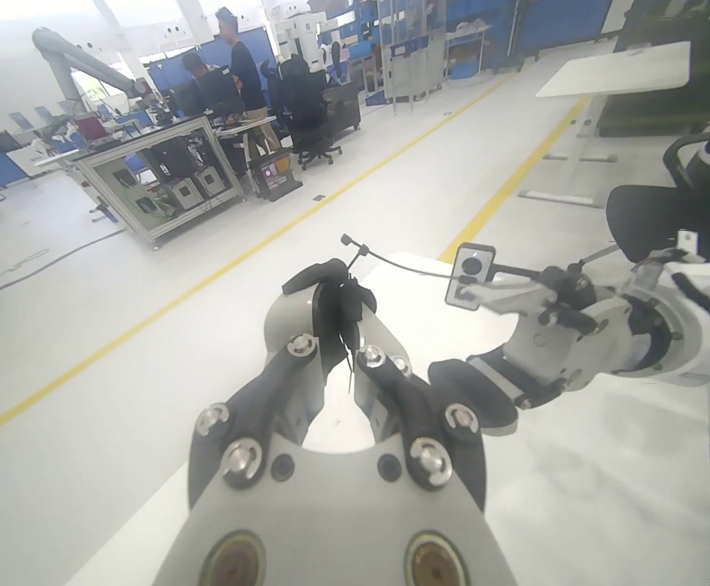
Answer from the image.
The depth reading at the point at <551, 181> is 2.0 meters.
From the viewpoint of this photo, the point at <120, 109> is 3.0 meters away.
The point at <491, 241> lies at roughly 1.6 meters from the camera.
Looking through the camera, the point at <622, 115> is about 2.1 meters away.
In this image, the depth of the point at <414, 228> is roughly 1.9 meters.
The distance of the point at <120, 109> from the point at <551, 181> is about 4.7 meters.
